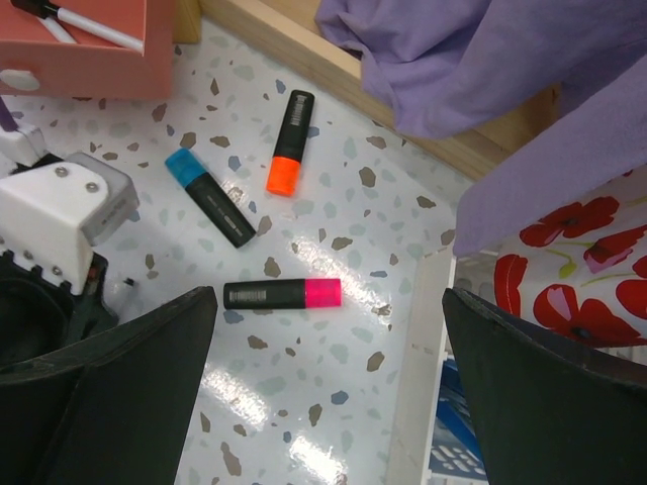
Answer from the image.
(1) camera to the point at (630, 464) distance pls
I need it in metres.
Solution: 0.061 meters
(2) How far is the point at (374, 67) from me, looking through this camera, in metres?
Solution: 0.332 meters
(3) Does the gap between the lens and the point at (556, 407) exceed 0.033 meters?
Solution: yes
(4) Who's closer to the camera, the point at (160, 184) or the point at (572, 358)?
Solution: the point at (572, 358)
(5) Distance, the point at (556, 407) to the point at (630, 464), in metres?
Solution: 0.016 meters
